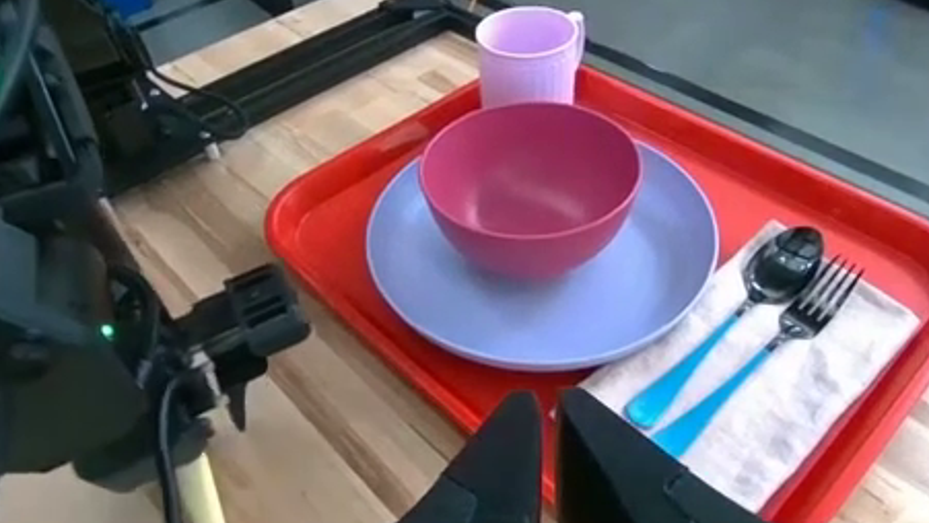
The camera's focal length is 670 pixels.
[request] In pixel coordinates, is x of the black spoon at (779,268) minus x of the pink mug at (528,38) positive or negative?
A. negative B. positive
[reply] B. positive
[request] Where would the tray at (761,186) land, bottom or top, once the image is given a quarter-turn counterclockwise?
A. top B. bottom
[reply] A. top
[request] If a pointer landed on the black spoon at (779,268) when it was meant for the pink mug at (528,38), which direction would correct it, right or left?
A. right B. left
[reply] B. left
